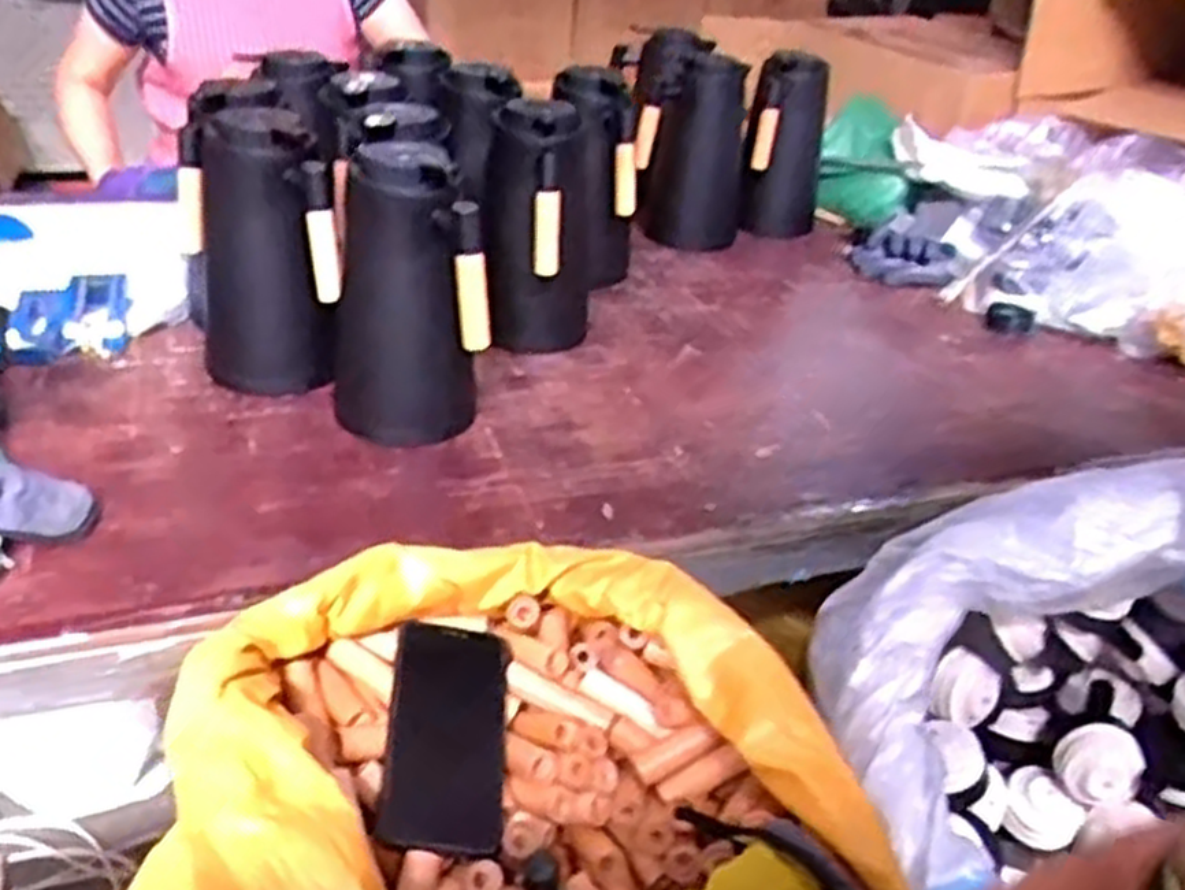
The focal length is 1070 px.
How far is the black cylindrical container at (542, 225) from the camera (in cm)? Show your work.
Edge pixels: (528, 98), (539, 354)
Real size ≈ 28.0 cm
Size in pixels = sqrt((539 - 528)^2 + (354 - 98)^2) = 256 px
Depth = focal length * real size / size in pixels = 1070 * 28.0 / 256 = 117.0 cm
